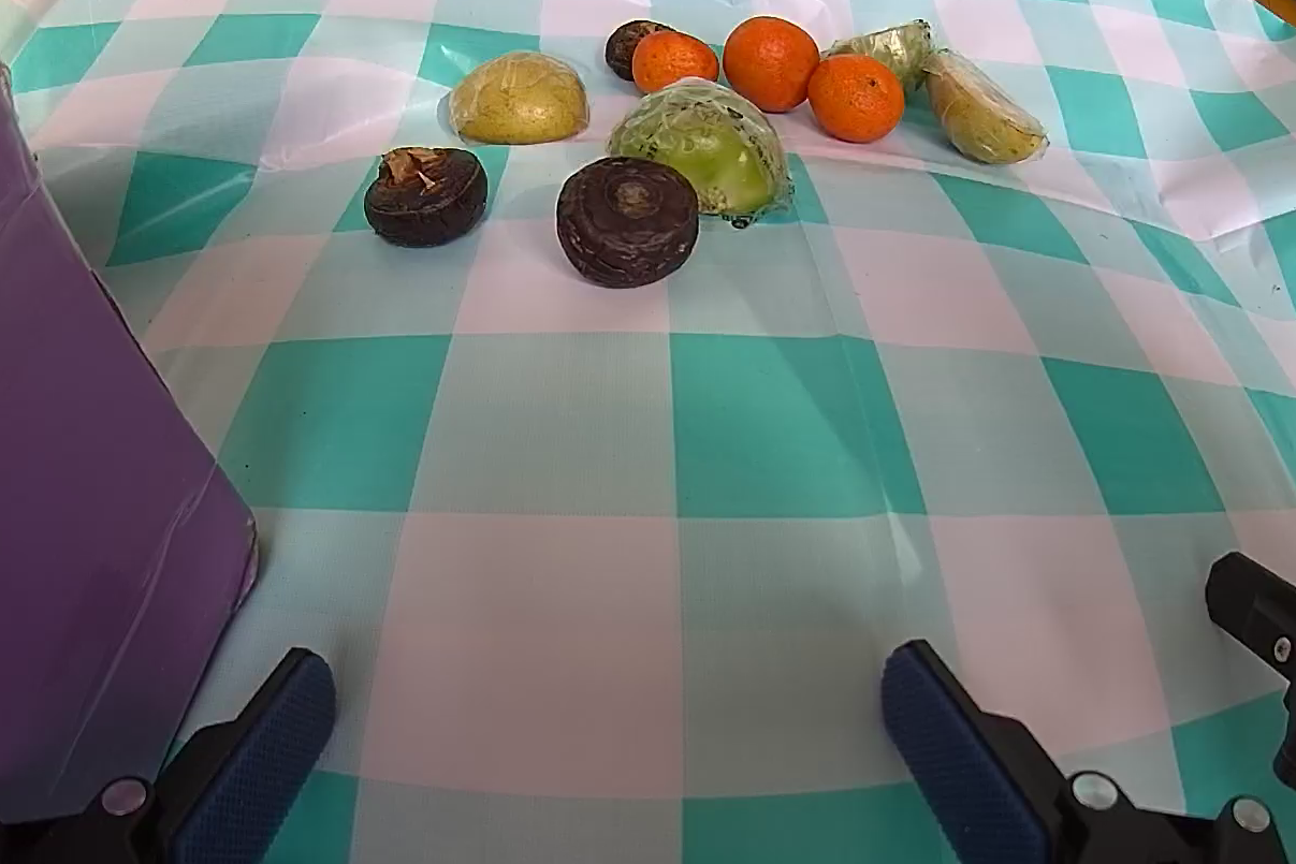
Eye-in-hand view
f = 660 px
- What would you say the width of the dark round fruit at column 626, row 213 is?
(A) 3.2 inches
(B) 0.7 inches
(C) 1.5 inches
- C
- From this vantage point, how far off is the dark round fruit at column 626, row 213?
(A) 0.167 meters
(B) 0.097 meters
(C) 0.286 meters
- A
